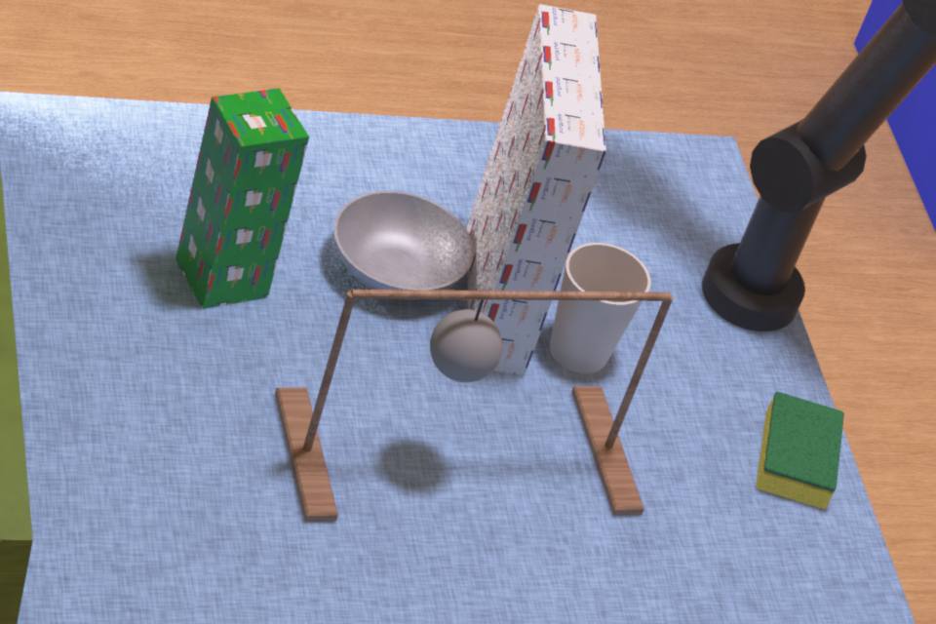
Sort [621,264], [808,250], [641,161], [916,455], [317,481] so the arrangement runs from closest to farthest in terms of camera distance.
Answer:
[317,481] < [621,264] < [641,161] < [916,455] < [808,250]

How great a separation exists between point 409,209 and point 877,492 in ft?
4.235

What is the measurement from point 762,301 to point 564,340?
24.1 cm

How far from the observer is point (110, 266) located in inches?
101.56

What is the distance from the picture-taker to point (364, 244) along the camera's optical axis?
105.53 inches

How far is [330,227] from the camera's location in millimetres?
2696

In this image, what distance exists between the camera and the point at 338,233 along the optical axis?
8.679 ft

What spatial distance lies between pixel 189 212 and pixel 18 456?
898mm

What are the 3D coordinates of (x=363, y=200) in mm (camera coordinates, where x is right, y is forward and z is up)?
(-107, 2677, 114)

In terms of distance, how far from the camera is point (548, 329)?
2.665 m

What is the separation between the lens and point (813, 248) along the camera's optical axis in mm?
4114

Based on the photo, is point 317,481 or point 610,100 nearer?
point 317,481

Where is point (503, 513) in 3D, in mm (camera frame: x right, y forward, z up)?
(34, 2470, -190)

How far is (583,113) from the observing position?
2435 mm

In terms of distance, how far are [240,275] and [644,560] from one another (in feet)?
1.577

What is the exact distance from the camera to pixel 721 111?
4.308 metres
